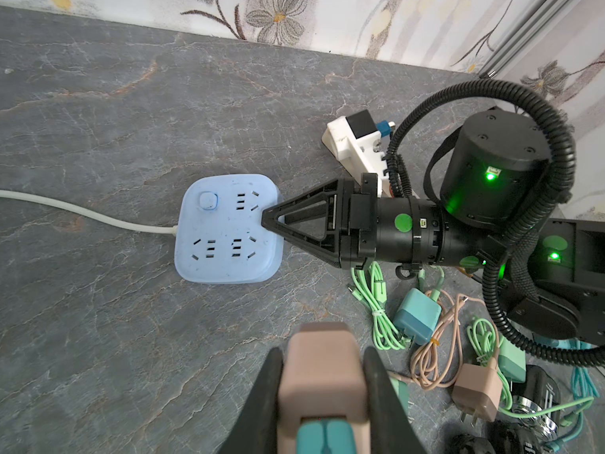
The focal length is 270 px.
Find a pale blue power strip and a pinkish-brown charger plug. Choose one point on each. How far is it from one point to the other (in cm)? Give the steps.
Pale blue power strip: at (228, 229), depth ~ 25.1 cm
Pinkish-brown charger plug: at (322, 374), depth ~ 7.8 cm
Offset in the image plane ~ 9.6 cm
Depth offset = 25.1 - 7.8 = 17.3 cm
Total distance = sqrt(offset in the image plane**2 + depth offset**2) = sqrt(9.6**2 + 17.3**2) = 19.8 cm
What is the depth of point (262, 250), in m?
0.250
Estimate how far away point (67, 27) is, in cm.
31.9
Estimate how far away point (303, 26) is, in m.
0.473
